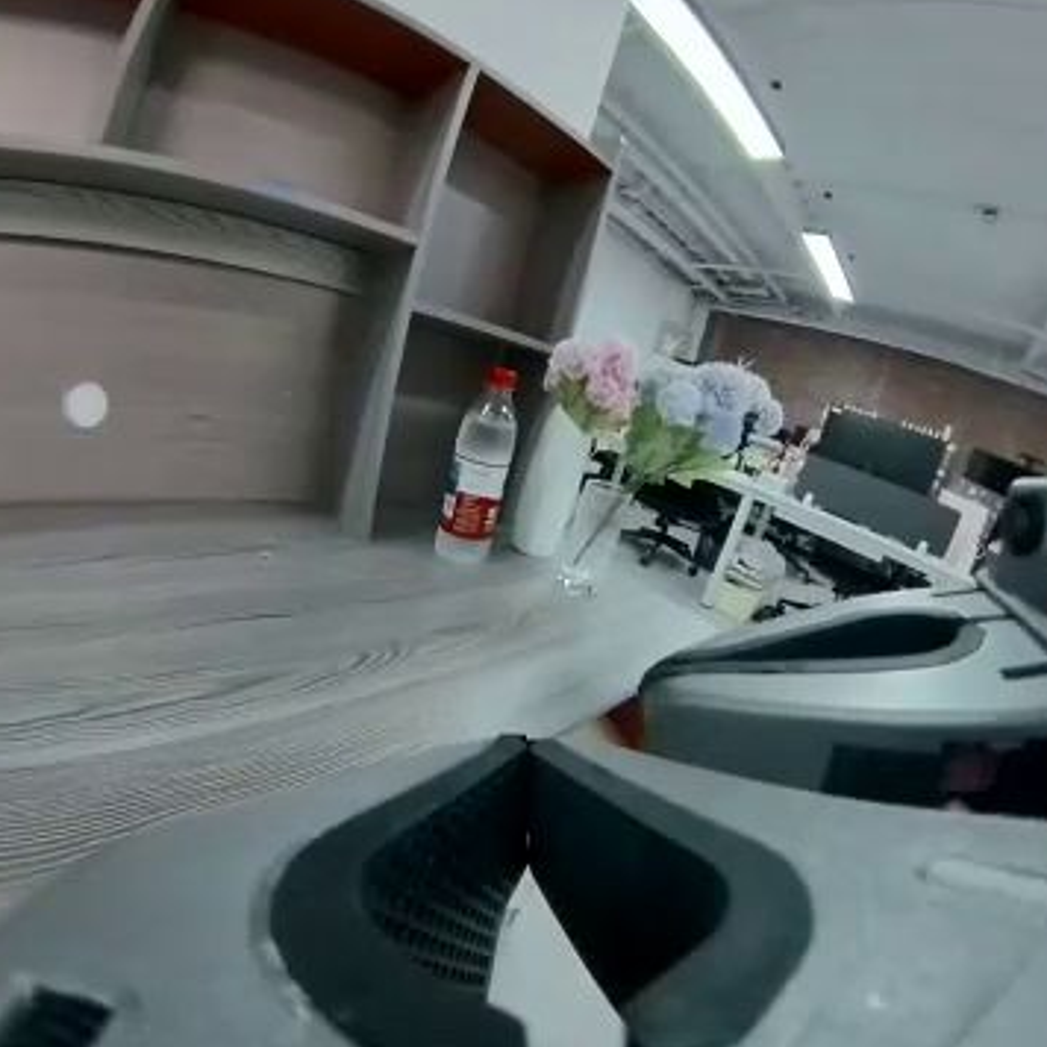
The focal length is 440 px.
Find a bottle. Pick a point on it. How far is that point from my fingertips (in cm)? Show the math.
Where the fingertips would meet: pixel (557, 729), depth ≈ 11.0 cm
Bottle: pixel (477, 466), depth ≈ 48.1 cm
Forward = object depth - fingertip depth = 48.1 - 11.0 = 37.1 cm
Right of the fingertips ≈ -6.2 cm
Down from the fingertips ≈ -11.9 cm
Total distance = sqrt(forward^2 + right^2 + down^2) = sqrt(37.1^2 + (-6.2)^2 + (-11.9)^2) = 39.5 cm
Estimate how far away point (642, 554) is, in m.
3.063
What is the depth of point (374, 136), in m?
0.418
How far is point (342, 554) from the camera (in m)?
0.459
